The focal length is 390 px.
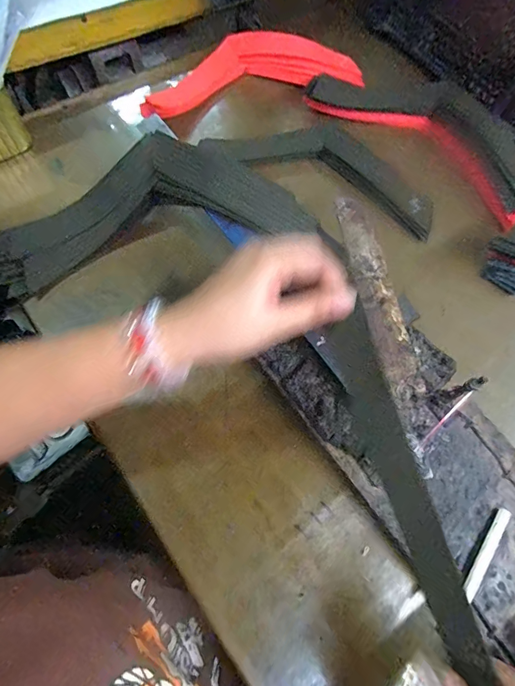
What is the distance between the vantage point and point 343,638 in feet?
1.091

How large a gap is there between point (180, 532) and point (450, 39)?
69.7 cm

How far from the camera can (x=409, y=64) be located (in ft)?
1.841

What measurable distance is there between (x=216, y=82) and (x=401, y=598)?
2.059ft

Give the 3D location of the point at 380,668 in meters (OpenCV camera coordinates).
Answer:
(0.104, 0.276, 0.331)

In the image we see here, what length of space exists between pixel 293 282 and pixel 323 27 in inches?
22.03

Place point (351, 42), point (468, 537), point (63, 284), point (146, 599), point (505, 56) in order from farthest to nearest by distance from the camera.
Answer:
point (351, 42) > point (505, 56) > point (63, 284) > point (468, 537) > point (146, 599)

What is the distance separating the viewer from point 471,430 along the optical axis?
374 mm

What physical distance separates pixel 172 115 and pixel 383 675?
62.9 centimetres

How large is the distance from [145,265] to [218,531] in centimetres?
30.1

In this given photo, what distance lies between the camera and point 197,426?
0.390 metres

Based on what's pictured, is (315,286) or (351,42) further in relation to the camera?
(351,42)

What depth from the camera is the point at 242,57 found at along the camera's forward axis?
531 millimetres

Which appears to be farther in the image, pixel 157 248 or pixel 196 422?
pixel 157 248

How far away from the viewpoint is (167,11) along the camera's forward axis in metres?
0.514

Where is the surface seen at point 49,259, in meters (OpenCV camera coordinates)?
(-0.225, -0.091, 0.423)

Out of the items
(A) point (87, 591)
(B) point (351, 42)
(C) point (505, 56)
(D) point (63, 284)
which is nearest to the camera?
(A) point (87, 591)

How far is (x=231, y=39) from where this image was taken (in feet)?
1.733

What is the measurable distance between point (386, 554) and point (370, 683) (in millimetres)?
101

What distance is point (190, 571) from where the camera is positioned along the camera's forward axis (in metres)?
0.343

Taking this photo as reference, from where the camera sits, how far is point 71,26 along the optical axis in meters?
0.475

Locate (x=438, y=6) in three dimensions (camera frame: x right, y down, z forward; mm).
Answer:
(245, -455, 526)

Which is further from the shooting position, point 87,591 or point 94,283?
point 94,283
